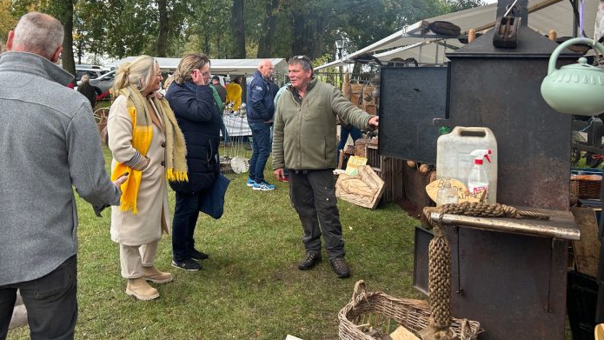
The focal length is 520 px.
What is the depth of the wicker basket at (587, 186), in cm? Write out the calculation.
Edges: (570, 186), (601, 186)
Actual size ≈ 29.5 cm
Size in pixels = 601 - 570 = 31 px
Depth = focal length · actual size / size in pixels = 520 · 29.5 / 31 = 494.8 cm
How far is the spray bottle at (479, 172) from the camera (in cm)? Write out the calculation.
Edges: (483, 149), (483, 201)
Actual size ≈ 27.2 cm
Size in pixels = 201 - 149 = 52 px
Depth = focal length · actual size / size in pixels = 520 · 27.2 / 52 = 272.0 cm
